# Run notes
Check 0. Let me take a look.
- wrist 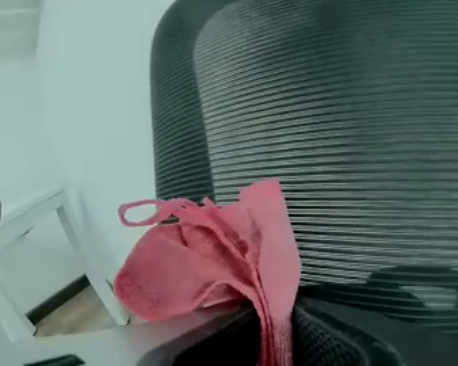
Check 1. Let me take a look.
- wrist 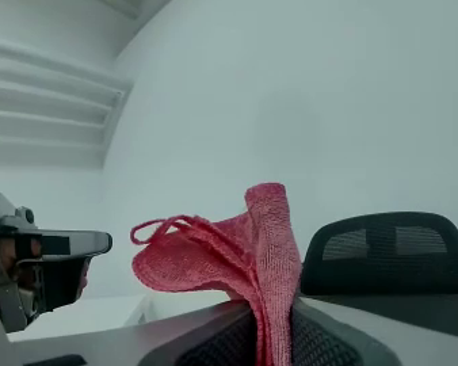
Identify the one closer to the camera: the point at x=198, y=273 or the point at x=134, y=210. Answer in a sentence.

Of the point at x=134, y=210 and the point at x=198, y=273, the one nearer the lens is the point at x=198, y=273.

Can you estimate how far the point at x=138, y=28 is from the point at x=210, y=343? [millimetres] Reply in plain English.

Straight-line distance, the point at x=210, y=343 to the point at x=138, y=28: 2476 mm.

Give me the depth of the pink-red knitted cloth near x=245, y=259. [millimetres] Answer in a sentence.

The distance from the camera to the pink-red knitted cloth near x=245, y=259 is 97 mm.

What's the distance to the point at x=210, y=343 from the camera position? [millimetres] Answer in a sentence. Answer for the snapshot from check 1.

The distance between the lens and the point at x=210, y=343 is 63 mm.

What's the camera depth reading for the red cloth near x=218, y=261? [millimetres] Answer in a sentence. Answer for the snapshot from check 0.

From where the picture was taken, the red cloth near x=218, y=261 is about 101 mm away.

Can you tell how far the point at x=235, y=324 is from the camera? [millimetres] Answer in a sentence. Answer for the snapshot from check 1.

The estimated depth of the point at x=235, y=324 from the camera is 77 mm.

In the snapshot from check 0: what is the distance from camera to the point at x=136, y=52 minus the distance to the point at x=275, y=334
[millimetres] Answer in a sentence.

From the viewpoint, the point at x=136, y=52 is farther than the point at x=275, y=334 by approximately 299 mm.

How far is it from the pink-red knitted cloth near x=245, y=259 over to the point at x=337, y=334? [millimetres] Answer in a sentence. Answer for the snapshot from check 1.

The straight-line distance between the pink-red knitted cloth near x=245, y=259 and the point at x=337, y=334 is 54 mm.

